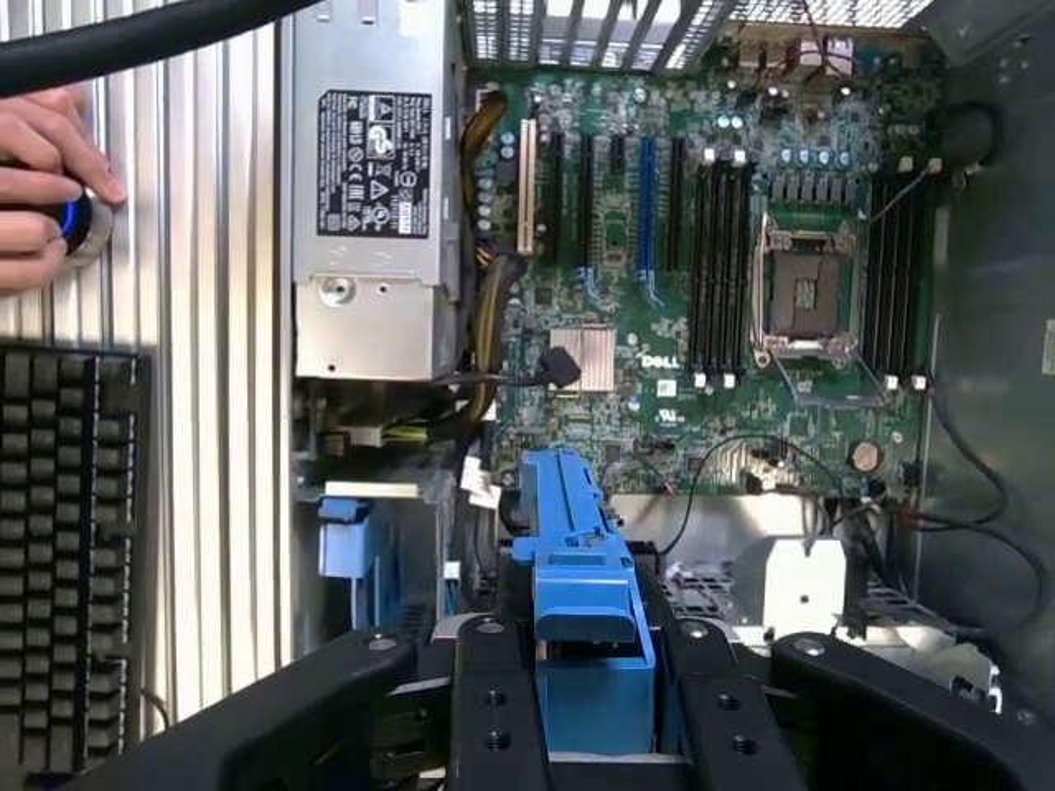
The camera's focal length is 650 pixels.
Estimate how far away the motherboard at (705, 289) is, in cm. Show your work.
Physical size ≈ 30.0 cm
Opposite edges: (704, 492), (707, 62)
Size in the image = √((707 - 704)² + (492 - 62)²) = 430 px
Depth = focal length × physical size / size in the image = 650 × 30.0 / 430 = 45.3 cm
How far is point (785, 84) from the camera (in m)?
0.444
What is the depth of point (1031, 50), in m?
0.370
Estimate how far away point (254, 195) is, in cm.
45.8
